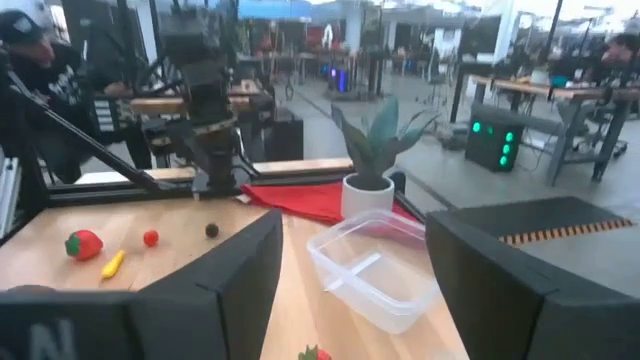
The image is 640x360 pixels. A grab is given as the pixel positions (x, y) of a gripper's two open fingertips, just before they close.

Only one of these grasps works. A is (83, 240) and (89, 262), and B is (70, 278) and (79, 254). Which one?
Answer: A

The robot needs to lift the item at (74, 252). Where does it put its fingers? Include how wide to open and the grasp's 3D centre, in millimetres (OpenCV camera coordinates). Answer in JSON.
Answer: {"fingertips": [[59, 253], [109, 246]], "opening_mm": 68, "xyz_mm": [-367, 115, 502]}

